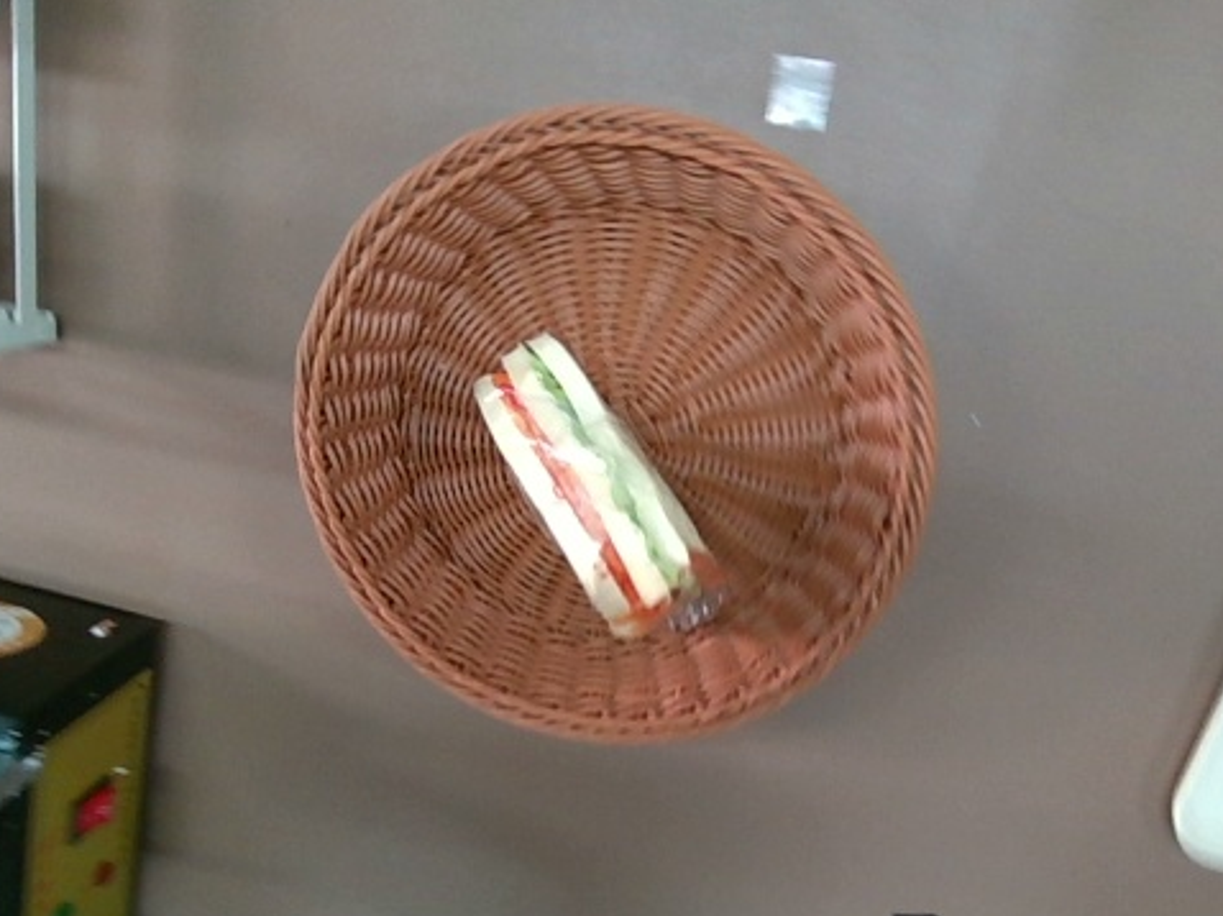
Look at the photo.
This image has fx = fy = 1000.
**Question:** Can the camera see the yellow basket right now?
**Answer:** no

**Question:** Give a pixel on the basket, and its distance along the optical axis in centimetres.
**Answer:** (809, 300), 46.7 cm

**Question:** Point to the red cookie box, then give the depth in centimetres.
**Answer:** no red cookie box in this image

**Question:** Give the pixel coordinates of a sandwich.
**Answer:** (589, 487)

